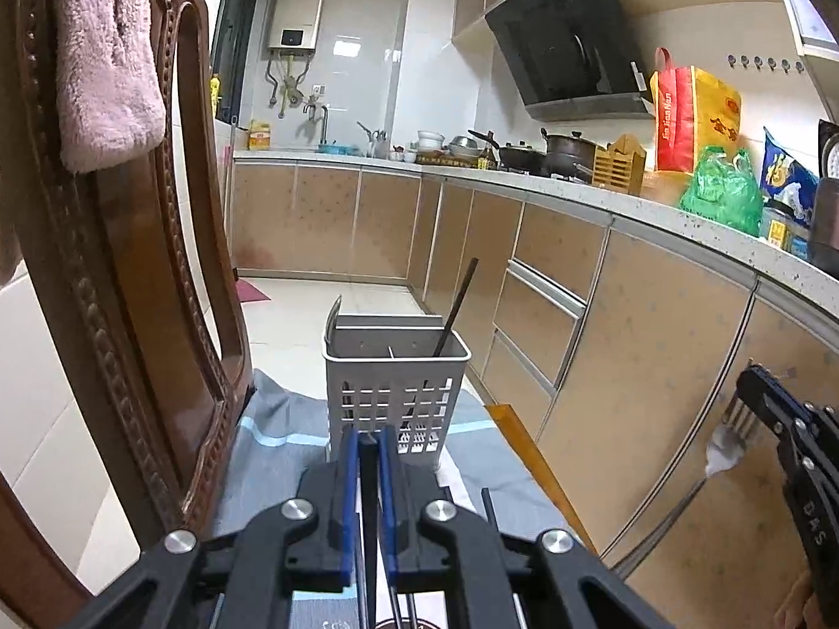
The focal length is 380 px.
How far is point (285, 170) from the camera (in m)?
2.01
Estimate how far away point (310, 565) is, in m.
0.06
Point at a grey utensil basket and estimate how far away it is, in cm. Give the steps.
Location: (387, 376)
Endpoints: (326, 377), (458, 393)
Apparent size = sqrt((458 - 326)^2 + (393 - 377)^2) = 133 px
Real size: about 13.6 cm
Depth = focal length * real size / apparent size = 380 * 13.6 / 133 = 38.9 cm
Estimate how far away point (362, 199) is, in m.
2.15
